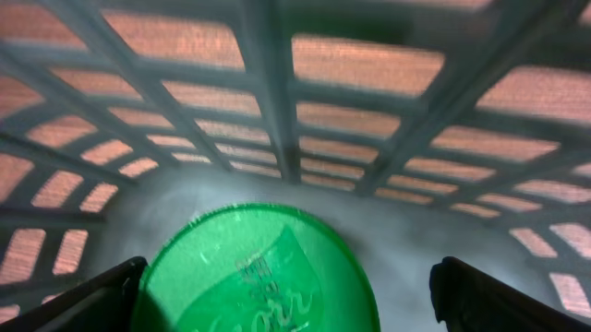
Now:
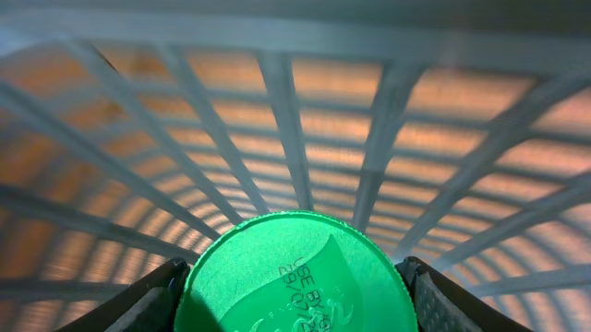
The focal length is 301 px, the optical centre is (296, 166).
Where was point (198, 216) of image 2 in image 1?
[51, 145]
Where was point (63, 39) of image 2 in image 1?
out of view
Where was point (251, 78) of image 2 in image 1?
out of view
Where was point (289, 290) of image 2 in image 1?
moved
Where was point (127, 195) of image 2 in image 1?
out of view
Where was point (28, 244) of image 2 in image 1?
out of view
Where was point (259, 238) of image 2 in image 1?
moved
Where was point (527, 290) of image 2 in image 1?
out of view
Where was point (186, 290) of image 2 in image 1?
on the gripper
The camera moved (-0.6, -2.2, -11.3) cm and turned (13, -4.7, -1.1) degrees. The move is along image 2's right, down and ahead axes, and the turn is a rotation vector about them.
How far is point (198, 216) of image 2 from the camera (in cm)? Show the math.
Same point in image 1: (51, 145)
Lens distortion: small
Without the rotation = (51, 145) rotated by (-13, 4.7, 1.1) degrees = (88, 209)
Disparity in x = 88 − 198 = -110 px
Pixels from centre = 88 − 296 = -208 px
Depth = (focal length × move right − pixels from centre × move ahead) ÷ disparity = (301 × (-0.6) − (-208) × (-11.3)) ÷ (-110) = (-180.6 − 2350.4) ÷ (-110) = -2531 ÷ (-110) = 23.0 cm
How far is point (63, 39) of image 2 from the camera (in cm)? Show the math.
Same point in image 1: out of view, so can't triangulate
Depth ≈ 9.2 cm
